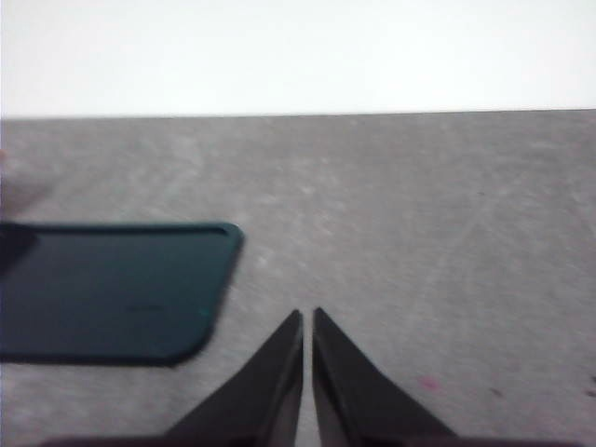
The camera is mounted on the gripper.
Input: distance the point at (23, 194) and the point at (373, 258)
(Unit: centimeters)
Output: 41.5 cm.
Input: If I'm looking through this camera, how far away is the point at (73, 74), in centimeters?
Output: 70.2 cm.
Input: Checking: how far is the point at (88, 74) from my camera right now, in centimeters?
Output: 70.0 cm.
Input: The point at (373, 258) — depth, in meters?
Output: 0.357 m.
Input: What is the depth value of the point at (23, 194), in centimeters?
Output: 49.3 cm.
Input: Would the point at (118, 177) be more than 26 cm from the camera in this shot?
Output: Yes.
